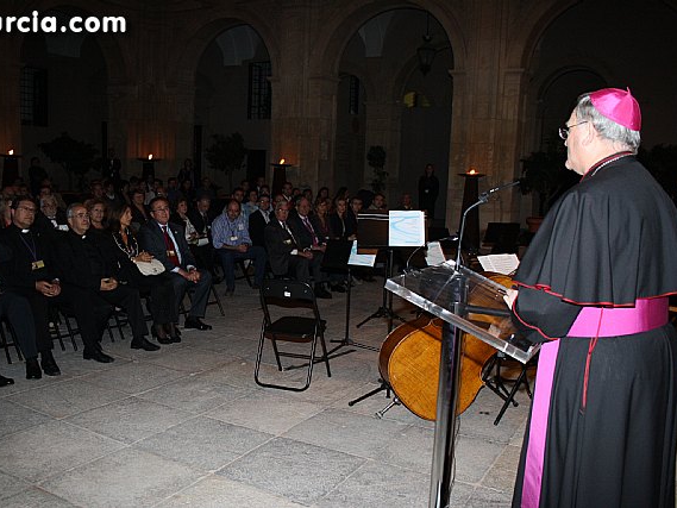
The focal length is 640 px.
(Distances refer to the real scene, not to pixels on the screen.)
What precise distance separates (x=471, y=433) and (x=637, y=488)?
2.22 metres

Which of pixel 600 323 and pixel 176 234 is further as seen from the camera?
pixel 176 234

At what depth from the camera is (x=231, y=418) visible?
185 inches

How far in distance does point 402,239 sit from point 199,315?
2.64 metres

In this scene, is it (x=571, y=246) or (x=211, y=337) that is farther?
(x=211, y=337)

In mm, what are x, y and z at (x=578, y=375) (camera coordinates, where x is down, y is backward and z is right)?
(449, -2386, 890)

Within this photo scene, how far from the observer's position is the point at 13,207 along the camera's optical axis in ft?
19.9

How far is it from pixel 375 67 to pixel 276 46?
5.94 meters

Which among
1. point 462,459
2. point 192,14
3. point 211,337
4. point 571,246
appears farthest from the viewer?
point 192,14

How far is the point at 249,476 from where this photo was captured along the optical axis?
3802 millimetres

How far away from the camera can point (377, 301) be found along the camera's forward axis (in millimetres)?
9228

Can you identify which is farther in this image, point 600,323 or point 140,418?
point 140,418

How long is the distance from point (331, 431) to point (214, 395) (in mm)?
1162

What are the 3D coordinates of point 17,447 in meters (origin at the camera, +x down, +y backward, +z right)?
(1.24, -4.06, -2.05)

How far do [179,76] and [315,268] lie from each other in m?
11.2

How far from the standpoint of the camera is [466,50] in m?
14.2

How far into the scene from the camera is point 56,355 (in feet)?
20.2

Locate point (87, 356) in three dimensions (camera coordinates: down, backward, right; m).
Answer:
(0.97, -6.02, -2.37)

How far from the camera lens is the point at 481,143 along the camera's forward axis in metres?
14.2

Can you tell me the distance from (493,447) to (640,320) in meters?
2.26

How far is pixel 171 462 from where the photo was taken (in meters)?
3.95

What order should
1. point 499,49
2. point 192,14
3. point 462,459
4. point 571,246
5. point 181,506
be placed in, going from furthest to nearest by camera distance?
1. point 192,14
2. point 499,49
3. point 462,459
4. point 181,506
5. point 571,246

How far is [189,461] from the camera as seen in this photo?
3.98m
